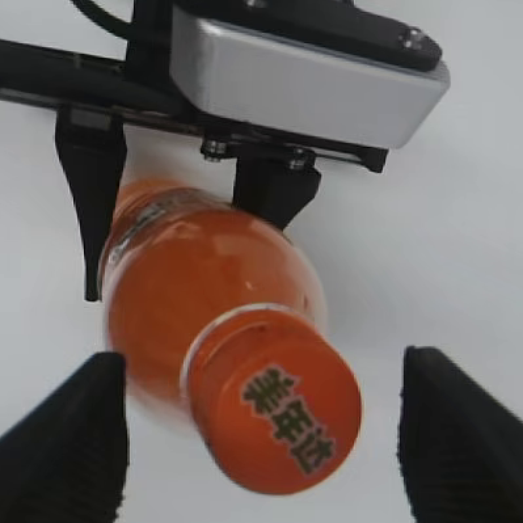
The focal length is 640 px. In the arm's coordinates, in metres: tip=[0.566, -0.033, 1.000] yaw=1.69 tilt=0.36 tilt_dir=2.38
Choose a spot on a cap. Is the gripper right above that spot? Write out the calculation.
Cap: pixel (279, 416)
Going straight down, the gripper lands at: (269, 401)
Gap right in the picture ≈ 0.000 m
Gap up in the picture ≈ 0.000 m
Picture right, in the arm's axes = (cos(yaw), sin(yaw)) = (cos(1.69), sin(1.69)) = (-0.119, 0.993)
Picture up, in the arm's axes = (-sin(yaw), cos(yaw)) = (-0.993, -0.119)
Move = gap right × picture right + gap up × picture up = 0.000 × (-0.119, 0.993) + 0.000 × (-0.993, -0.119) = (0.000, 0.000) m
Goal = tip + move = (0.566, -0.033) + (0.000, 0.000) = (0.566, -0.033) m
Length of the move = √(0.000² + 0.000²) = 0.000 m
Lined up (within 0.02 m)? 0.000 < 0.02, so yes
